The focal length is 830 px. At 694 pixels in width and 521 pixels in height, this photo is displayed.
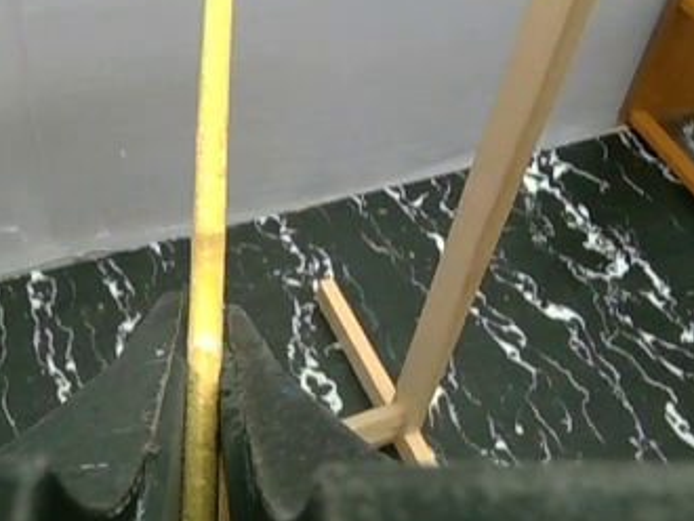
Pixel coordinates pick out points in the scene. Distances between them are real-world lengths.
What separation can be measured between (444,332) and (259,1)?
0.922ft

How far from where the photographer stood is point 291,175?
2.456 ft

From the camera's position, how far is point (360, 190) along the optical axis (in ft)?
2.585

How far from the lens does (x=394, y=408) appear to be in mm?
593

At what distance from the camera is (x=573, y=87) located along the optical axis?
83.4 centimetres

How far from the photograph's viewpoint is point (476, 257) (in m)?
0.459

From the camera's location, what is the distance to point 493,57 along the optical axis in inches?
29.41

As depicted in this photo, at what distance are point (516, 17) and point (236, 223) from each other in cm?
30.1

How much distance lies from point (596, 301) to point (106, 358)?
41.1cm

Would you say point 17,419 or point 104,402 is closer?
point 104,402

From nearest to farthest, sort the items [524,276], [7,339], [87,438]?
1. [87,438]
2. [7,339]
3. [524,276]

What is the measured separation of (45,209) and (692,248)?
1.880 feet

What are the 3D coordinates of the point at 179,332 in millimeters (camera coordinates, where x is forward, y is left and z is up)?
(121, 25, -11)

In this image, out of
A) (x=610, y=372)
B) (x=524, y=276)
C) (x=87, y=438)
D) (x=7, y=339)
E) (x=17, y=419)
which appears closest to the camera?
(x=87, y=438)

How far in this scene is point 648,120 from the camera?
882 mm

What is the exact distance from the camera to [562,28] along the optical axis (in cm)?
35.0

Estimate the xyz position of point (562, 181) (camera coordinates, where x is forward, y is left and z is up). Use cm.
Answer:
(82.9, -20.3, 7.7)

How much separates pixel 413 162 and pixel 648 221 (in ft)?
0.721

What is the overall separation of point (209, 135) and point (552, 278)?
649 mm

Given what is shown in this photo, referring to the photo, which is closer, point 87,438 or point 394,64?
point 87,438

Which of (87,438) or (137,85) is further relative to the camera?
(137,85)

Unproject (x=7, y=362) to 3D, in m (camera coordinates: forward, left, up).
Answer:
(0.618, 0.265, -0.081)

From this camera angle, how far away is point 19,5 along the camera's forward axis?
1.717 feet
